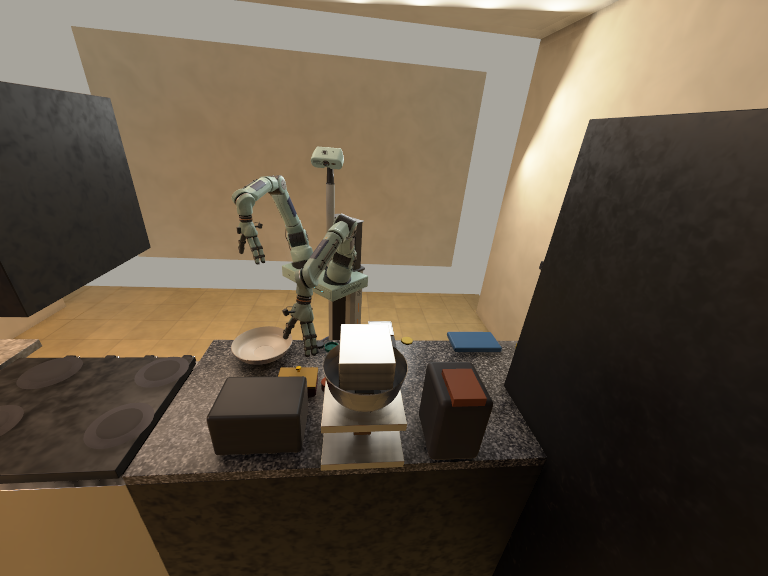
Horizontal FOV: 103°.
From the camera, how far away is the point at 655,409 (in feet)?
2.26

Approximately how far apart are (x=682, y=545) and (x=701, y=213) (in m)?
0.67

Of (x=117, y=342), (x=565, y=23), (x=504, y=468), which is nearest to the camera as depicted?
(x=504, y=468)

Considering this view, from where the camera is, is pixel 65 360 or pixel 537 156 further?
pixel 537 156

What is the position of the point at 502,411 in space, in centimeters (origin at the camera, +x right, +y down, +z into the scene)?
(46.9, 48.9, 122.0)

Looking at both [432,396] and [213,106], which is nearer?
[432,396]

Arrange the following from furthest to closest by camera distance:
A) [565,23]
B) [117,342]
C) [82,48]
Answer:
[82,48], [117,342], [565,23]

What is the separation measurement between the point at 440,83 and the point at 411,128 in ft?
2.05

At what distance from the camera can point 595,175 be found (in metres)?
0.87

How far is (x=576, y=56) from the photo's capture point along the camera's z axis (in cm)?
219.5

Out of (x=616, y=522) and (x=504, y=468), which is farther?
(x=504, y=468)

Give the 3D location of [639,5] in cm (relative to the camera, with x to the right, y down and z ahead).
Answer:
(142.6, -157.7, 171.9)

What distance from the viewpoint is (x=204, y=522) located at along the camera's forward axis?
103.0 centimetres

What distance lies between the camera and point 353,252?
68.93 inches

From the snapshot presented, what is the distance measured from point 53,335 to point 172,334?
39.70 inches

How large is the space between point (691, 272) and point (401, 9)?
8.601 feet

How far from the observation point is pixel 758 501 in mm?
516

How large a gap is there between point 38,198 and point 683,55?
8.201 feet

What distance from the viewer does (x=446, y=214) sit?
473.3 cm

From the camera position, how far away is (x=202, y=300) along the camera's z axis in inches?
141.13

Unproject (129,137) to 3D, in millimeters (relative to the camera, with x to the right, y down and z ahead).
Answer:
(-3221, -1905, 3899)

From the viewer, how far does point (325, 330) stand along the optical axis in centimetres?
322.4

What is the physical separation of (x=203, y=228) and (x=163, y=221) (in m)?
0.53
